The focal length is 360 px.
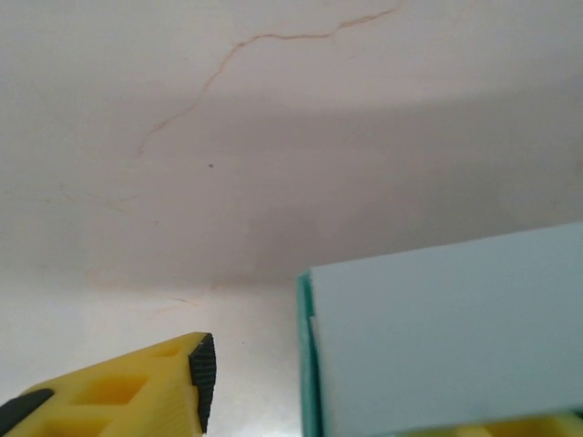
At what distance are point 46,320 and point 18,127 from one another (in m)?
0.082

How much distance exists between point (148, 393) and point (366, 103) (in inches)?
5.32

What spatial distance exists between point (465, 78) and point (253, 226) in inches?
4.44

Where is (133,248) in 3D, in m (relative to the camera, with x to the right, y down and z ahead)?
(-0.066, 0.013, 0.149)

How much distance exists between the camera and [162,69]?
0.152 metres

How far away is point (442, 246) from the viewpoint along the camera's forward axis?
152 mm

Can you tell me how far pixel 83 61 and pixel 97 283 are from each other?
95 mm

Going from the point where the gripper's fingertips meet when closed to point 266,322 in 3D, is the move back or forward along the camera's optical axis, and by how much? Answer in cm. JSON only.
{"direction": "forward", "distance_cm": 5.6}

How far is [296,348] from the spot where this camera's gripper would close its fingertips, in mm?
59

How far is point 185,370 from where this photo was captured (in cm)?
7.3

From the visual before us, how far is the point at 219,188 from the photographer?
0.496ft

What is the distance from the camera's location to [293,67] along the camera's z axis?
15.4 cm

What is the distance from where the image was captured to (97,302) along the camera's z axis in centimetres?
14.8

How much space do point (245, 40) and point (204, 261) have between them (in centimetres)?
9.7

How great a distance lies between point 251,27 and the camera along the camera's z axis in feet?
0.506

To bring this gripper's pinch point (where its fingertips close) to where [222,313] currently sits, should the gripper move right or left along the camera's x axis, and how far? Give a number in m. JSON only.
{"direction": "left", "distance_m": 0.030}

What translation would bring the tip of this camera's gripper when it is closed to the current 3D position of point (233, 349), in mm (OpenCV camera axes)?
(-26, 20, 55)

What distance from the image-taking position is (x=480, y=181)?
15.5 centimetres

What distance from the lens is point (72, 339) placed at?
147 millimetres

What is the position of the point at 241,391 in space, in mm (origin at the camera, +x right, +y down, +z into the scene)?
(-21, 72, 148)

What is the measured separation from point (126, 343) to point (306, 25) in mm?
156

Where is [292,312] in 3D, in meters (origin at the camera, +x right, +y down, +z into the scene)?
(0.000, 0.040, 0.150)
